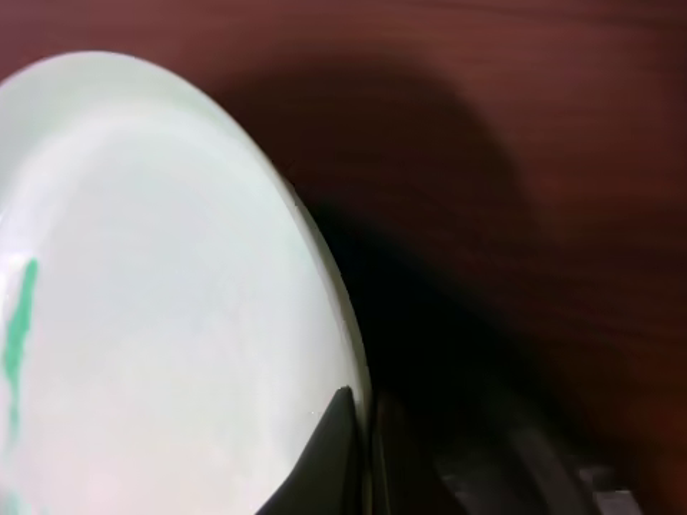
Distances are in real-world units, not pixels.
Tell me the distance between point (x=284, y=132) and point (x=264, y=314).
About 11.4 centimeters
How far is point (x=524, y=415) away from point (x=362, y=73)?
About 14.1 centimeters
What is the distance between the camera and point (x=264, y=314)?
About 9.9 centimeters
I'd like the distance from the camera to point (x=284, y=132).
About 19.3 centimeters
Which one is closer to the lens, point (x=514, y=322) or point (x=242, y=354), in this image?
Point (x=242, y=354)
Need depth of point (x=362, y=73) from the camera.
About 18.7 centimeters
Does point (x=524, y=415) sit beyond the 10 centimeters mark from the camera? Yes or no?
Yes
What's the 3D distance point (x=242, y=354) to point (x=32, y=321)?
About 8.3 centimeters
